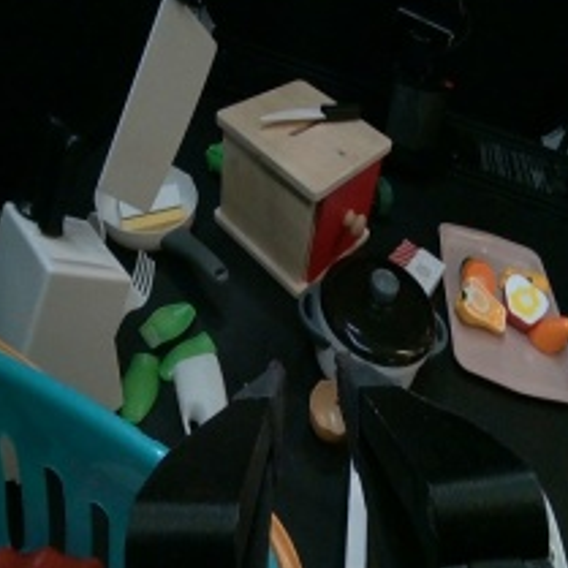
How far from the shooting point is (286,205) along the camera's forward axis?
1.494ft

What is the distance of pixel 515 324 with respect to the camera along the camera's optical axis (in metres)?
0.49

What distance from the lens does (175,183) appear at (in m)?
0.54

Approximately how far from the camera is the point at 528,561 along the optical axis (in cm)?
6.8

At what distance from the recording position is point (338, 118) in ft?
1.66

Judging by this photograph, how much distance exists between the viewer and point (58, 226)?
30.0 cm

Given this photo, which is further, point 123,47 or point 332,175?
point 123,47

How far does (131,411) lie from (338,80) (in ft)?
2.15

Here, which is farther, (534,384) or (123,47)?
(123,47)

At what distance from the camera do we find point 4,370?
0.755 feet

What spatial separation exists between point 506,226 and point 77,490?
61.9 centimetres

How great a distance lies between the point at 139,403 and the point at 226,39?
673 millimetres

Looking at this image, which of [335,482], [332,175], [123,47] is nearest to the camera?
[335,482]

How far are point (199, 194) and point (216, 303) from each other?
155 mm

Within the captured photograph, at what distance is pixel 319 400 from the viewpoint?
14.81 inches

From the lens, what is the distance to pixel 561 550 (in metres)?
0.33

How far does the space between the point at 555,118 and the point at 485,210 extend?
0.919 feet

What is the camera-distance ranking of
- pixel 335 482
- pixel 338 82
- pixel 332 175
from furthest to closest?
pixel 338 82, pixel 332 175, pixel 335 482

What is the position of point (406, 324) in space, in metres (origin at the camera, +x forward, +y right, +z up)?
(0.387, 0.112, -0.028)

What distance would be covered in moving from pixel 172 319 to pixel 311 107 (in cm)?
24.9

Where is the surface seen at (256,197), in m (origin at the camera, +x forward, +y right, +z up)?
(0.485, -0.030, 0.073)

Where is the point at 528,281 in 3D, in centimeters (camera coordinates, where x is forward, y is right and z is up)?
(51.6, 30.2, 0.3)

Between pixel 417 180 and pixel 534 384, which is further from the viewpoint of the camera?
pixel 417 180
